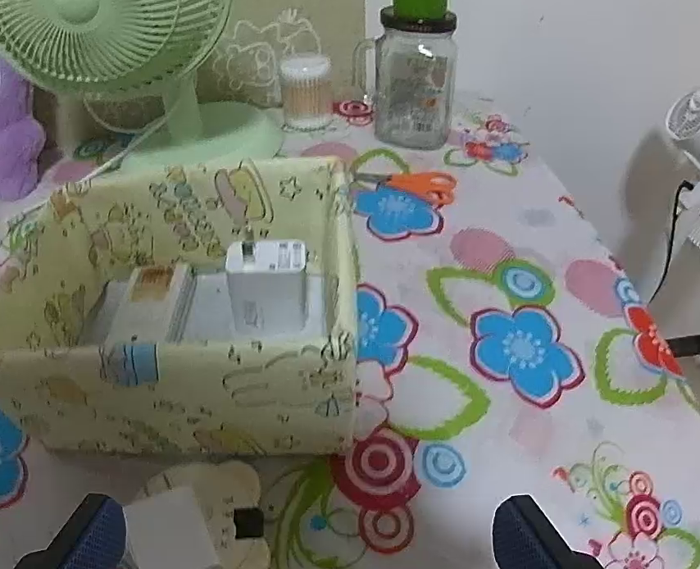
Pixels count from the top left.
Is it the surface at (450, 545) or the white remote at (147, 303) that's farther from the camera? Answer: white remote at (147, 303)
Is the surface at (21, 284) further away from the camera than the pale yellow patterned box at (180, 392)? Answer: yep
Tell me the distance from the viewpoint to the white plug cube at (171, 539). (Unit: metres) Answer: 0.20
Guess how far the surface at (333, 109) is from the lens. (Unit: metres) Answer: 0.58
Where along the depth axis is the surface at (488, 135), counting from the camera? (Unit: metres) Answer: 0.54
How far does the surface at (169, 43) lie from the point of view of this shot? (Unit: metres) Answer: 0.34
Calculate the distance from the white remote at (147, 303) to the white plug cube at (171, 539). (Unit: metres) Answer: 0.16
